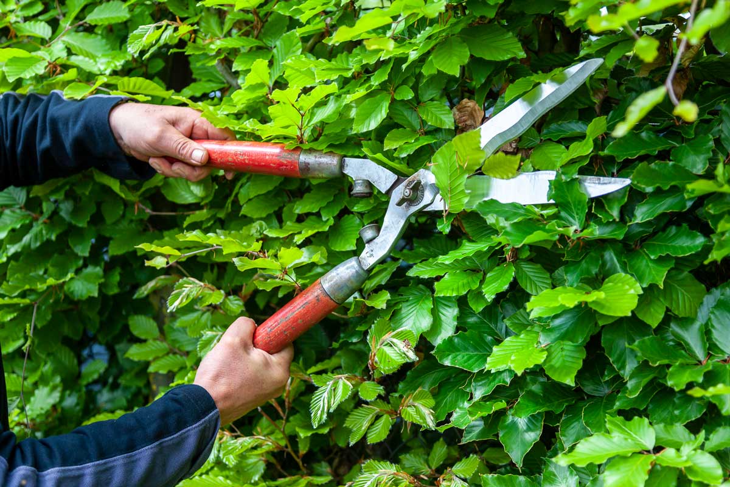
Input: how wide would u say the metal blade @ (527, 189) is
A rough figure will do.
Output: 0.03 metres
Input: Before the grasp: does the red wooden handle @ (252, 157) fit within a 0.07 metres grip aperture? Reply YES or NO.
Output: YES
